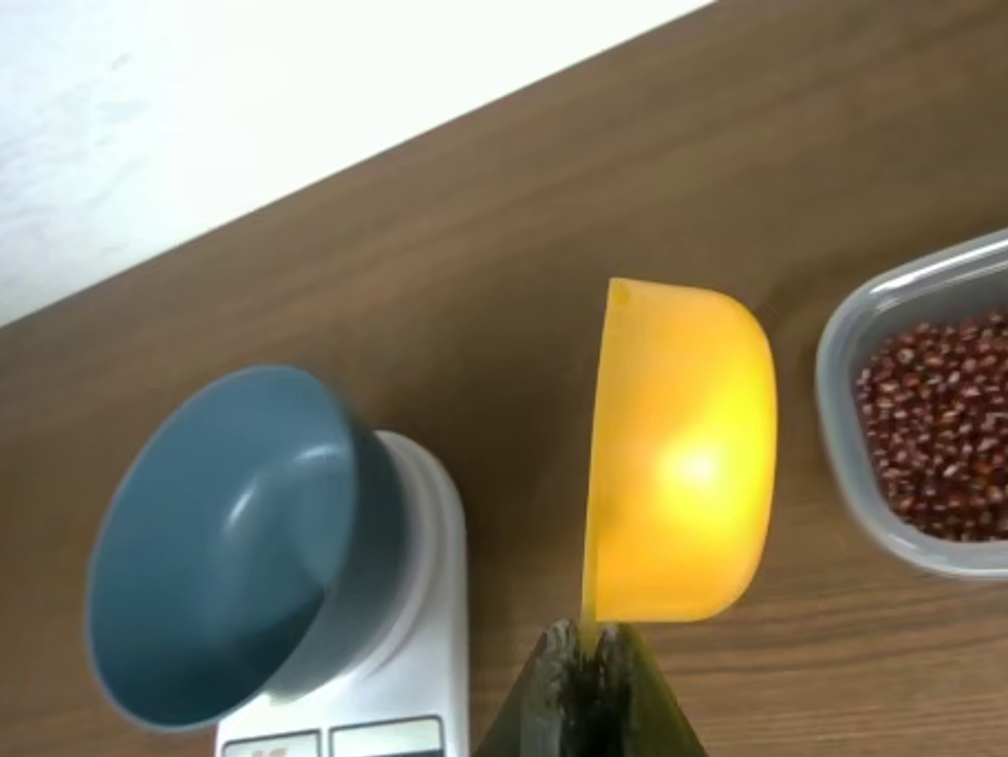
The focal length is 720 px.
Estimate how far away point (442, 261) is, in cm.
48.9
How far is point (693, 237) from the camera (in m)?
0.410
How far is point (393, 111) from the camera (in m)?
0.537
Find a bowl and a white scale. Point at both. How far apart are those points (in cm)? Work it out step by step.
Bowl: at (250, 541), depth ≈ 40.0 cm
White scale: at (369, 738), depth ≈ 34.5 cm
Gap in the image plane ≈ 11.9 cm
Depth gap = 40.0 − 34.5 = 5.5 cm
Straight-line distance = √(gap in the image plane² + depth gap²) = √(11.9² + 5.5²) = 13.1 cm
